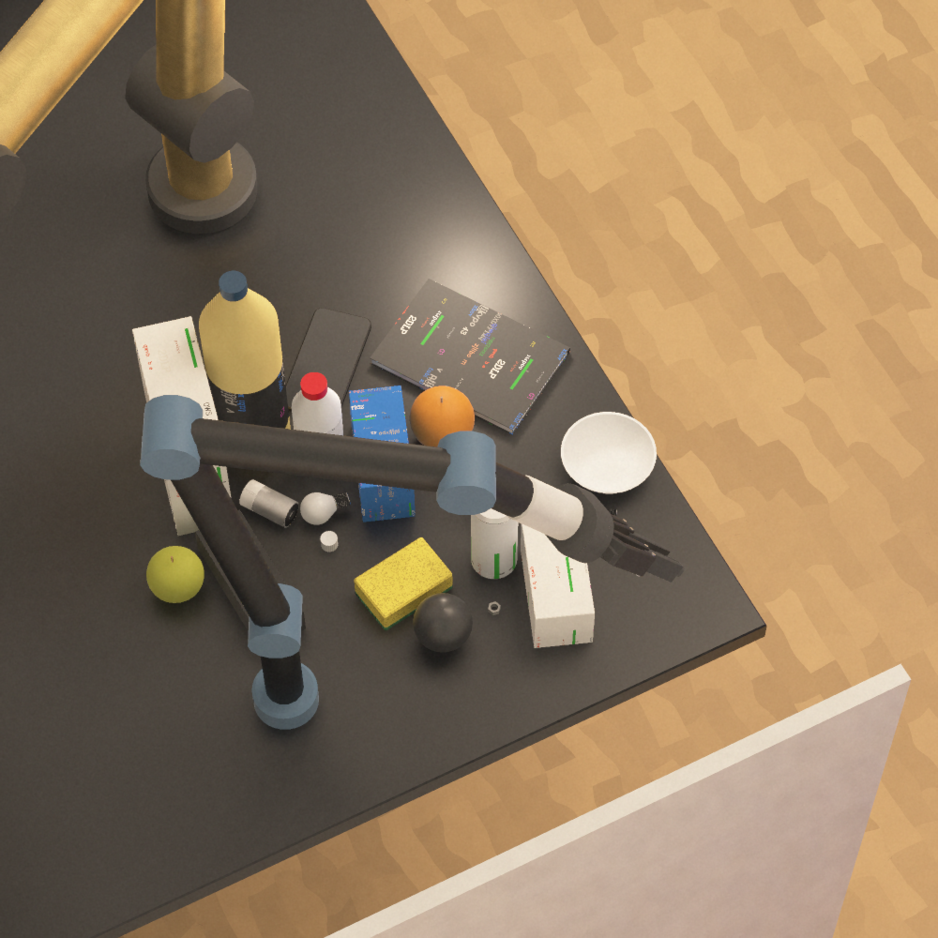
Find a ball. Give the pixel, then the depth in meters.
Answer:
[443, 622], 2.943 meters

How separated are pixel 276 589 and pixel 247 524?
31.1 cm

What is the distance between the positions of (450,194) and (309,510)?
505 mm

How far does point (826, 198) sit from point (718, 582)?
143.3 cm

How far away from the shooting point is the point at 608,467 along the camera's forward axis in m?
3.116

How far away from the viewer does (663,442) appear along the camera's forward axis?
407.9 centimetres

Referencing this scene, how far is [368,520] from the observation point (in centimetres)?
308.0

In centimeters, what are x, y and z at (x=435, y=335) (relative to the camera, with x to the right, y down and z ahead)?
(-4.0, -16.1, 320.5)

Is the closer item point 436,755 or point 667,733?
point 436,755

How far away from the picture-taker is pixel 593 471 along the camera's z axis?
3114 millimetres

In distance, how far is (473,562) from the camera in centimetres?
303.6

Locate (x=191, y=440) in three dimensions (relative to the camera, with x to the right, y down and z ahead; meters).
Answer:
(-0.257, -0.027, 2.468)

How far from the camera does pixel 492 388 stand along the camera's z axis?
3164 mm

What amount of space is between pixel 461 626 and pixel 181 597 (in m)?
0.321

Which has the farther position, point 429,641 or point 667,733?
point 667,733

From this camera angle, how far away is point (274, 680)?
2.875 m

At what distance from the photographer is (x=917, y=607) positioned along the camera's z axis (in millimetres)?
3927

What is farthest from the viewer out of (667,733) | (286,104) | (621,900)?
(667,733)

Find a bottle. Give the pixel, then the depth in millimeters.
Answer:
[244,355], 2927 millimeters
